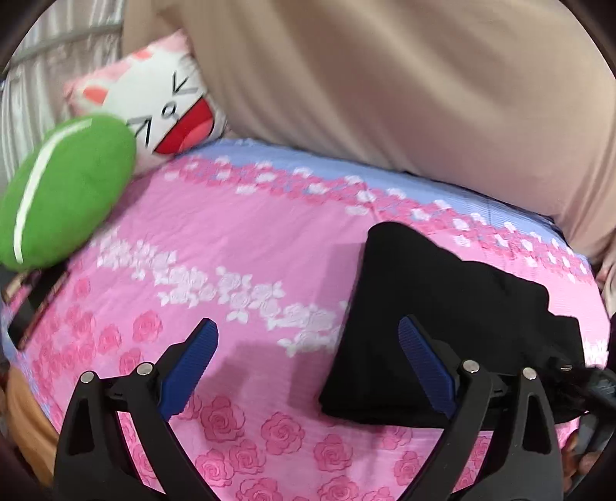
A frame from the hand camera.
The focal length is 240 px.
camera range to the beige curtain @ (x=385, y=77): 0.316 m.
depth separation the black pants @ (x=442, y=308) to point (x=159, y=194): 0.187 m.
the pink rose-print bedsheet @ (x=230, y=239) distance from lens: 0.312 m.
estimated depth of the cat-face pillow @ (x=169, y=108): 0.415 m.
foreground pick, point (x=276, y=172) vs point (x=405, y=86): Point (x=405, y=86).
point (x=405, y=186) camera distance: 0.467 m.
